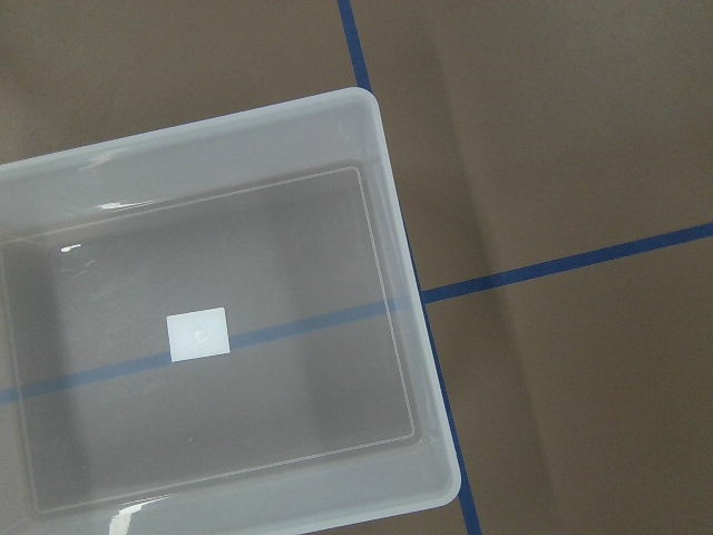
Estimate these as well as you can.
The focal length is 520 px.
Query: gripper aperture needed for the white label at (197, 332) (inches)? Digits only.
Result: 1.7
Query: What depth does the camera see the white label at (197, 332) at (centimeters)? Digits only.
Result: 39.5
